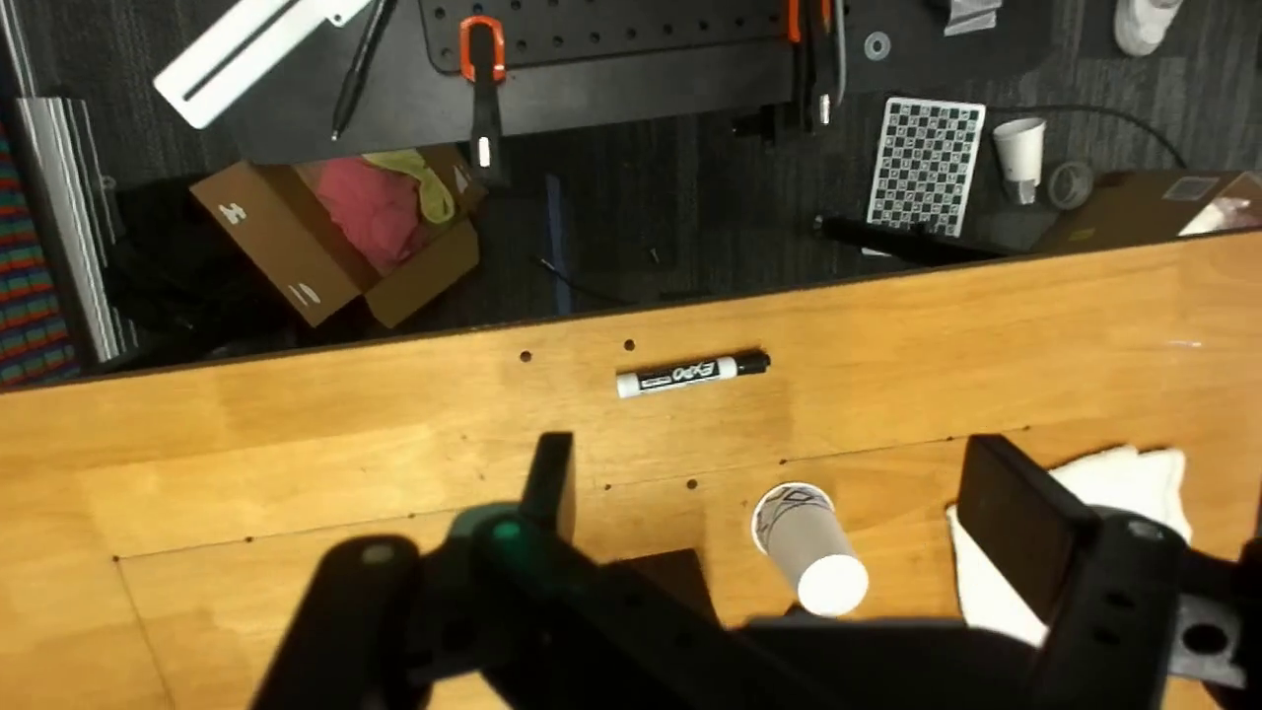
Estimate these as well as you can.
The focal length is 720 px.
Could you check which is nearer to the camera, the box located at [260, 200] or the white cup located at [795, 529]? Answer in a sentence.
Answer: Between the box located at [260, 200] and the white cup located at [795, 529], the lens is nearest to the white cup.
Looking at this picture, how long is the white cup located at [795, 529]? Answer in a sentence.
Answer: The longest measurement of the white cup located at [795, 529] is around 4.5 inches.
